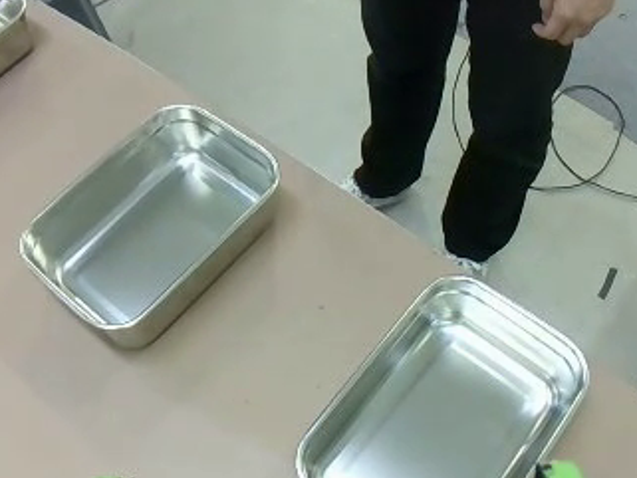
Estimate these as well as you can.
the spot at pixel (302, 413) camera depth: 488 millimeters.
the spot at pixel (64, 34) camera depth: 698 millimeters.
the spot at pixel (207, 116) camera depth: 558 millimeters.
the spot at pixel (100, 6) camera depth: 2109 millimeters.
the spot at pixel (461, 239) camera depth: 1461 millimeters.
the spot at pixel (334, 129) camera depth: 1808 millimeters.
